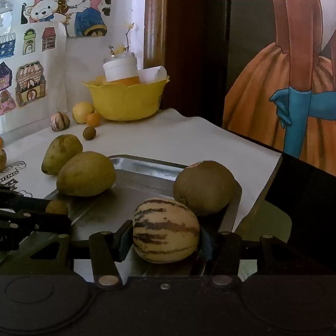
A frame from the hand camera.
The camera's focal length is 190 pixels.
Guess how far the striped cream melon-like fruit @ (165, 230) is from the lens. Use a full sentence.
From the viewpoint of this photo, the striped cream melon-like fruit @ (165, 230) is 0.105 m away.
hey which is further back, the surface at (220, 78) or the surface at (132, 198)
Use a full sentence.
In terms of distance to the camera, between the surface at (220, 78) and the surface at (132, 198) the larger belongs to the surface at (220, 78).
Would you say the surface at (106, 90) or the surface at (266, 177) is farther from the camera? Use a full sentence.
Of the surface at (106, 90) and the surface at (266, 177), the one sitting further away is the surface at (106, 90).
Which is at less depth: the surface at (72, 302) or the surface at (138, 224)? Use a full sentence.
Depth-wise, of the surface at (72, 302) and the surface at (138, 224), the nearer is the surface at (72, 302).
In this photo, does the surface at (230, 216) lie less than 0.4 m from the point the shot was taken from?
Yes
